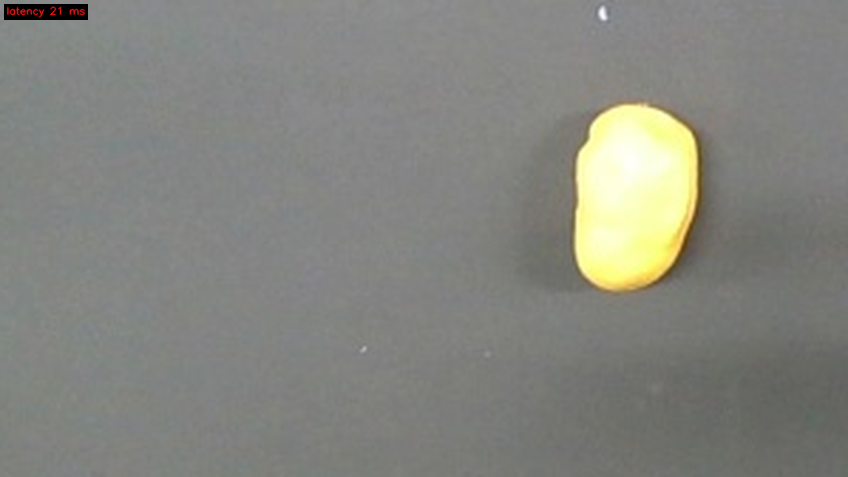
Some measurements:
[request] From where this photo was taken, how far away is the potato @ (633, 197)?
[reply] 523 mm.
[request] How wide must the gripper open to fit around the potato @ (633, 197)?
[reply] 61 mm.
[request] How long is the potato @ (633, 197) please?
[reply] 91 mm.
